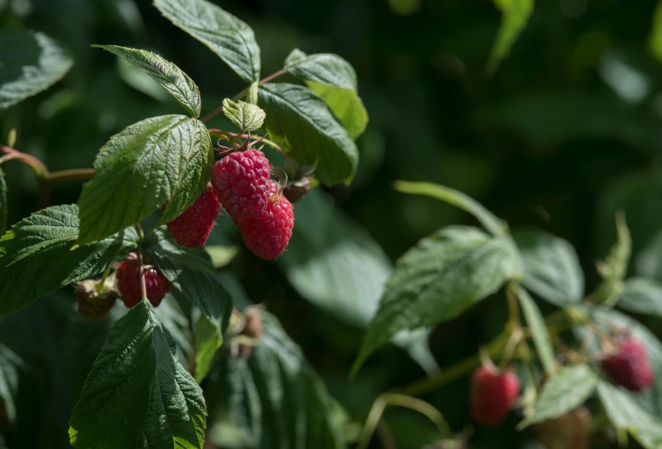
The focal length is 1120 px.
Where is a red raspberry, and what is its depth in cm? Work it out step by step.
Position in the image: (242, 182)
Endpoints: (242, 151), (243, 216)
Size in pixels = sqrt((243 - 242)^2 + (216 - 151)^2) = 65 px
Real size: about 2.2 cm
Distance = focal length * real size / size in pixels = 1120 * 2.2 / 65 = 37.9 cm
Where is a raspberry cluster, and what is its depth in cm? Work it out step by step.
Position in the image: (254, 202)
Endpoints: (230, 153), (279, 254)
Size in pixels = sqrt((279 - 230)^2 + (254 - 153)^2) = 112 px
Real size: about 3.8 cm
Distance = focal length * real size / size in pixels = 1120 * 3.8 / 112 = 38.0 cm
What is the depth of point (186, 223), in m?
0.38
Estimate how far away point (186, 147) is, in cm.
36.2
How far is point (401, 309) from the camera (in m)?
0.53
